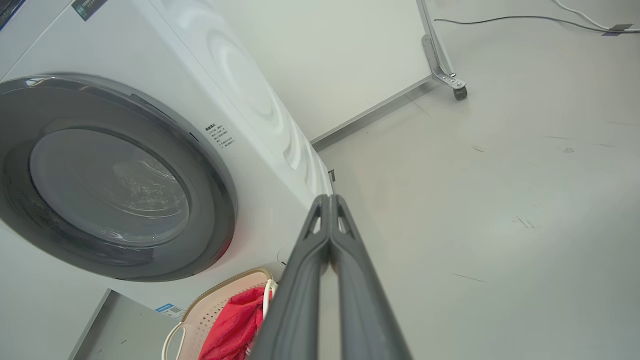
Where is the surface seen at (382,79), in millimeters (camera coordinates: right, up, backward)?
(256, 472, -967)

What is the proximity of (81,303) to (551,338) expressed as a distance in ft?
5.134

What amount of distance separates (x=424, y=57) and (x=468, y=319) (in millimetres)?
921

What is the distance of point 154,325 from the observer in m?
0.887

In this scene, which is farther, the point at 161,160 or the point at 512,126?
the point at 512,126

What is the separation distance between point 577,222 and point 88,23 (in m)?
0.830

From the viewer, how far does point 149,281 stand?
22.22 inches

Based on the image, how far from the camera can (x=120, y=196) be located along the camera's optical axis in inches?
20.18

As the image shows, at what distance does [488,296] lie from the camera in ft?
1.381

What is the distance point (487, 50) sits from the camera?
3.245ft

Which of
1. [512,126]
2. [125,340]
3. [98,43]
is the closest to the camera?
[98,43]

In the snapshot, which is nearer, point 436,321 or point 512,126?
point 436,321

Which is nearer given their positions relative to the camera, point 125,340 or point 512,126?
point 512,126

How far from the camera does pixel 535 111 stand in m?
0.639

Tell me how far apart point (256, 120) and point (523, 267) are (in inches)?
22.84

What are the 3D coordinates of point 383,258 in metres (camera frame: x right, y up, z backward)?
(0.157, -0.144, -0.589)

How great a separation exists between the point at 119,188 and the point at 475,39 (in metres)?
1.497

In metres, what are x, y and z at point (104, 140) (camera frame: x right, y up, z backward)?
(-0.367, 0.101, -0.414)

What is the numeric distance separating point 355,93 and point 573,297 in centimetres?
89.4

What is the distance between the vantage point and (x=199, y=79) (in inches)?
14.89

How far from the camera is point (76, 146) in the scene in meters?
0.415

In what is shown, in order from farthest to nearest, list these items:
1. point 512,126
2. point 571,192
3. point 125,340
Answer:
point 125,340
point 512,126
point 571,192

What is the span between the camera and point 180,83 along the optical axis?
0.377 meters
